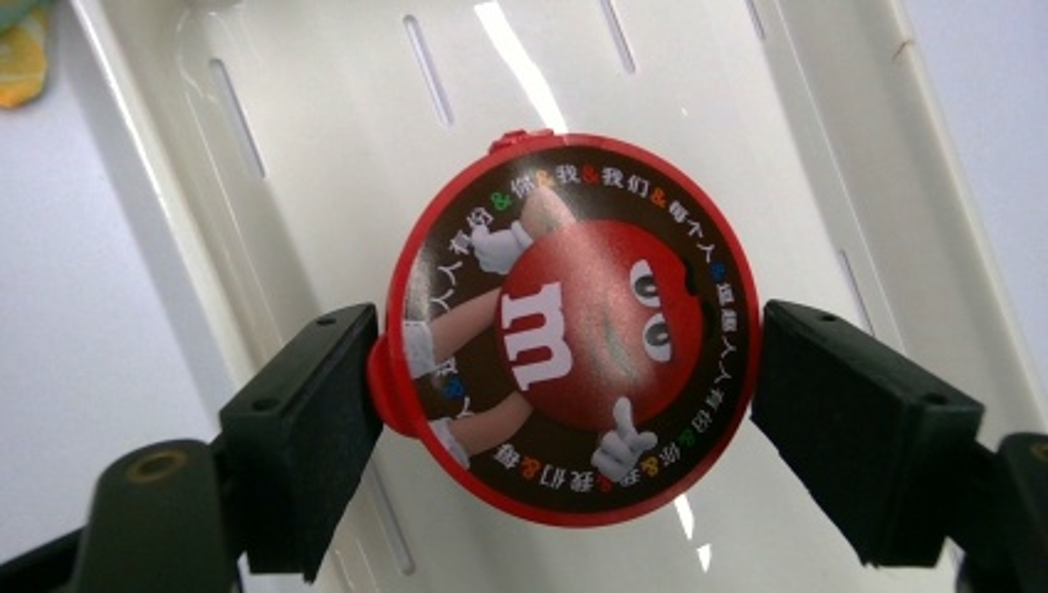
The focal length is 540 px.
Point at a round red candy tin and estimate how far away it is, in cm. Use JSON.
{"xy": [562, 364], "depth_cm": 8.0}
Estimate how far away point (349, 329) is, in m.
0.09
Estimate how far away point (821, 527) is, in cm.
18.4
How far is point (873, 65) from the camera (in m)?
0.17
